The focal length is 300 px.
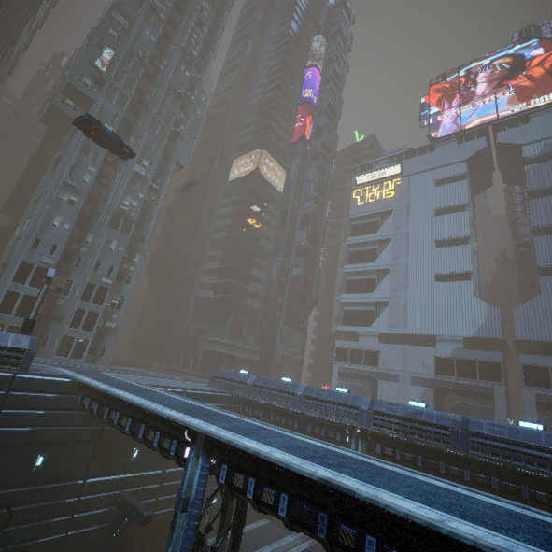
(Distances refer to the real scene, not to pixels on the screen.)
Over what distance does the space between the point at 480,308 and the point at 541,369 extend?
943 centimetres

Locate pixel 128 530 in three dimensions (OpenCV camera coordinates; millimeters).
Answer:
(-10578, 18244, 21951)

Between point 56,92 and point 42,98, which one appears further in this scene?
point 42,98

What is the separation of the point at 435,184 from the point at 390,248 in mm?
13965

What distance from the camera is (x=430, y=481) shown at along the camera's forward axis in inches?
390

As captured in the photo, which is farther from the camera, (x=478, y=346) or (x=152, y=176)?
(x=478, y=346)

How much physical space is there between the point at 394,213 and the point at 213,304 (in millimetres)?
37318

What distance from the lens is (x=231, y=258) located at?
53755mm

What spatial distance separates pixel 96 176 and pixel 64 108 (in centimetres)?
1212

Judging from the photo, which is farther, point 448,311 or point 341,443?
point 448,311

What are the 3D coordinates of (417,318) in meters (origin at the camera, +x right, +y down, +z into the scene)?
(22.12, 6.54, 47.04)

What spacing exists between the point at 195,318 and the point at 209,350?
27.3ft

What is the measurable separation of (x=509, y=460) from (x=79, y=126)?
35.0m

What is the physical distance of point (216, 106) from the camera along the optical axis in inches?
2896

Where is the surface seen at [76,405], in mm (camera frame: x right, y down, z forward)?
(-13094, 8479, 19840)

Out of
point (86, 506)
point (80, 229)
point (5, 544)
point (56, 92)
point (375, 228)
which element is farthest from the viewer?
point (375, 228)

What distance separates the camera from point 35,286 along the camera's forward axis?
2986 centimetres

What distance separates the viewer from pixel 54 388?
19.0 metres

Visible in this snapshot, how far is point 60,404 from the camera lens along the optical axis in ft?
62.9

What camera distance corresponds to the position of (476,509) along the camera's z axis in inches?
312

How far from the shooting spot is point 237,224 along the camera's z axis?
184 ft

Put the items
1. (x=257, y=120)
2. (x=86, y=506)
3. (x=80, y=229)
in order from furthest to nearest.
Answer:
1. (x=257, y=120)
2. (x=80, y=229)
3. (x=86, y=506)

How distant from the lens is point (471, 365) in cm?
4084
